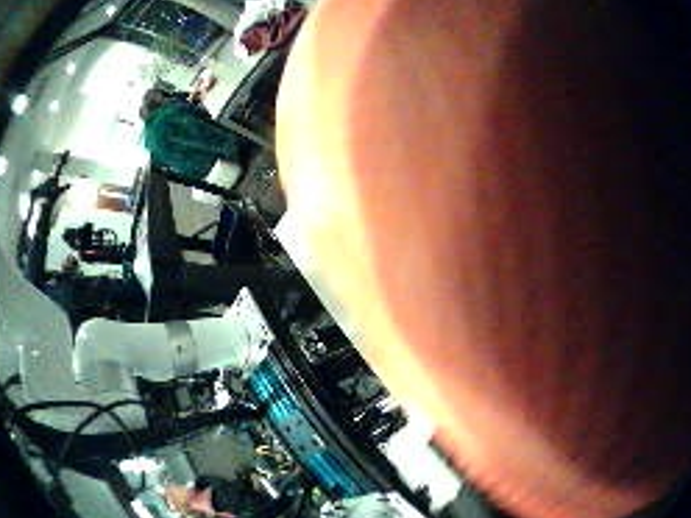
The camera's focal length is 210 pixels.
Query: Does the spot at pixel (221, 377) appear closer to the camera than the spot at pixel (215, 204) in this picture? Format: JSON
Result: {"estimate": true}
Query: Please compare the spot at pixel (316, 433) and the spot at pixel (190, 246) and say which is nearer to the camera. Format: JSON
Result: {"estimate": "spot at pixel (316, 433)"}
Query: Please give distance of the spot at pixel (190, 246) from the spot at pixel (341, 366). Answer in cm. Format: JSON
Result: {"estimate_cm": 117.3}
